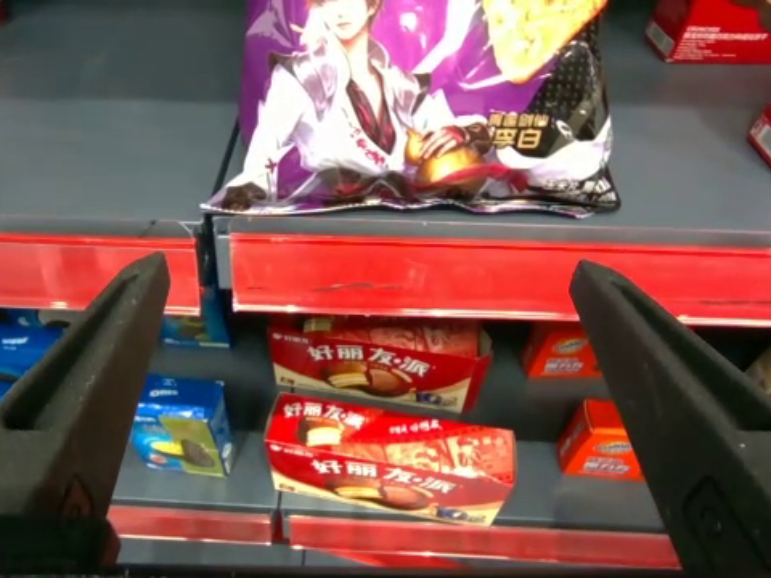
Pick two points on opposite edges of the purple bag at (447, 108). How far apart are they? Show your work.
Physical span ≈ 15.4 cm
Opposite edges: (241, 108), (606, 108)
Span in the image = 606 - 241 = 365 px
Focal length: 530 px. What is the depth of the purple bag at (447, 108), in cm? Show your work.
Depth = focal length · physical span / span in the image = 530 · 15.4 / 365 = 22.4 cm
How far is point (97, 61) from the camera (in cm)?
36.4
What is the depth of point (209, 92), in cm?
33.2
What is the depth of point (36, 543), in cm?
6.3
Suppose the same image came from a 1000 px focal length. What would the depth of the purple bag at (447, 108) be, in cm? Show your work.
Depth = focal length · physical span / span in the image = 1000 · 15.4 / 365 = 42.2 cm
